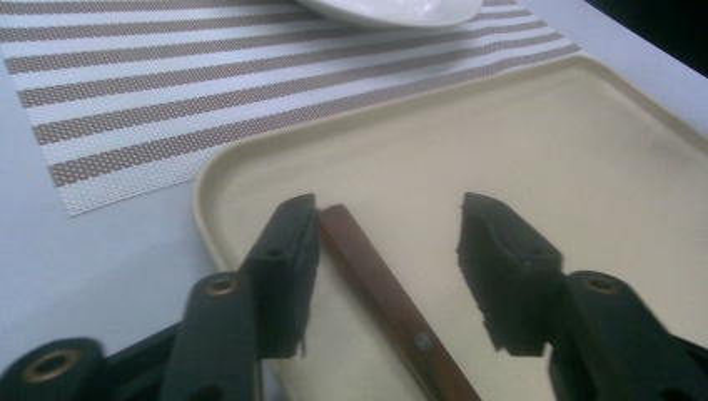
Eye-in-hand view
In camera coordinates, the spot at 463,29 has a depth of 31.9 centimetres.
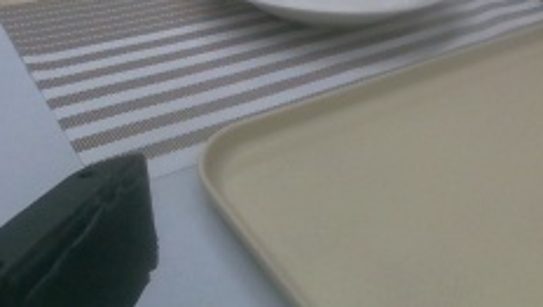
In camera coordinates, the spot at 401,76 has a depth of 29.1 centimetres.
